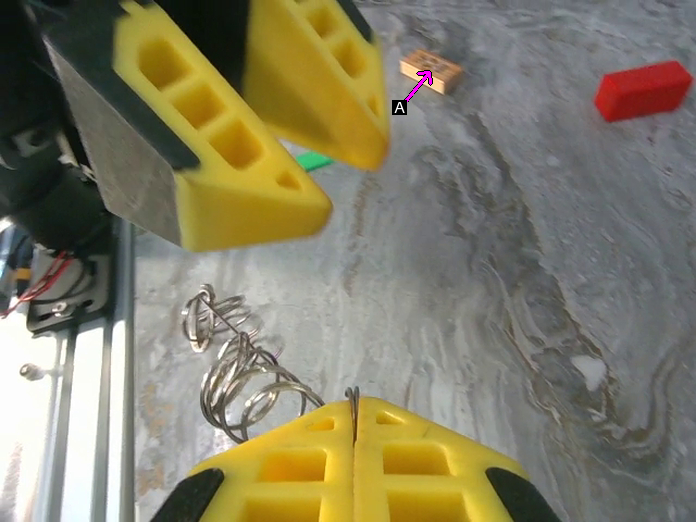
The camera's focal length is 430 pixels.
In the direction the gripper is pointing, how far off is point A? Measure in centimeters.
39.1 cm
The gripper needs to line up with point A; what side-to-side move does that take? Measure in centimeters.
8.0 cm to the right
